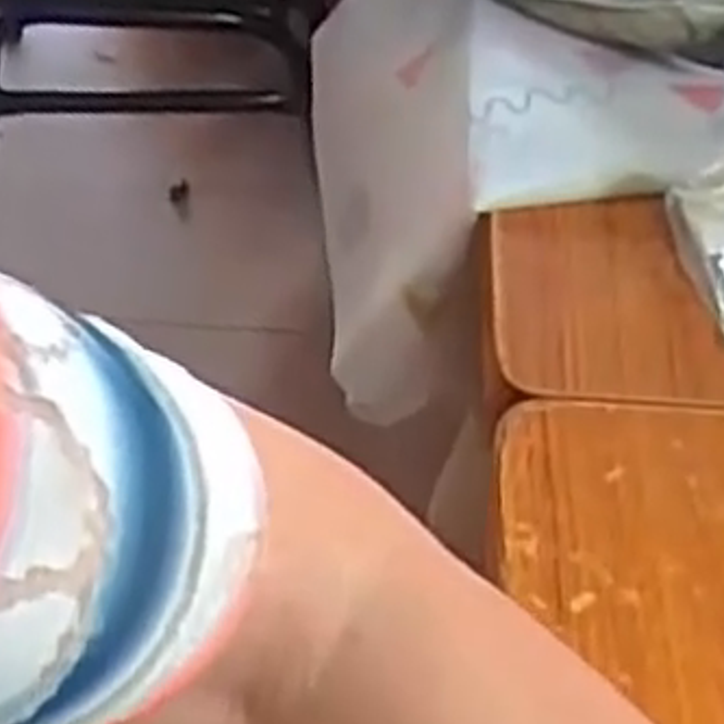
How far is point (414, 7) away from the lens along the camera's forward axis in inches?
26.39

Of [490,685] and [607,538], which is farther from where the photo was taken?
[607,538]

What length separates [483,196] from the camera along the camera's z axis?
587 millimetres

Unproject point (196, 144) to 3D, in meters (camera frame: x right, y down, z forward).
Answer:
(-0.146, -0.192, 1.285)

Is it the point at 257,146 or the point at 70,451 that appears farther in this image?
the point at 257,146

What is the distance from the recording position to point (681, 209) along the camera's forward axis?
572mm

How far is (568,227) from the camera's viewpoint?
1.899ft

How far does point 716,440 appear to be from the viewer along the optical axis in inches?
20.24

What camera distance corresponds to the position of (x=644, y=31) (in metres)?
0.62

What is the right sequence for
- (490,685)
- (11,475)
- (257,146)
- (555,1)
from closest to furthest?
(11,475), (490,685), (555,1), (257,146)

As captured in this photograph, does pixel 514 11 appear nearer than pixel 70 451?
No

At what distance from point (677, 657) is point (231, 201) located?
91.2 centimetres

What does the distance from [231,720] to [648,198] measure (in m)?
0.34

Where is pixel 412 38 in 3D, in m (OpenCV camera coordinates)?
(0.023, -0.149, 0.670)

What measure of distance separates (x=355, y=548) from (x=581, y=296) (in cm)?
28.9

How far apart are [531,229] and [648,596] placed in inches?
6.65

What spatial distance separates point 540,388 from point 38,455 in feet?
0.99

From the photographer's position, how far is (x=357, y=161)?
0.68 metres

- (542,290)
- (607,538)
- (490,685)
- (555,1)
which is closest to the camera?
(490,685)

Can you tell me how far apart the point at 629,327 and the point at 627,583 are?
0.392 ft

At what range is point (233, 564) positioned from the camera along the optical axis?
28.3 cm

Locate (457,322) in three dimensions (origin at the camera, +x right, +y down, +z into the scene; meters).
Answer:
(0.040, -0.016, 0.598)

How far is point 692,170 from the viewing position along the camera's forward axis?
0.57m
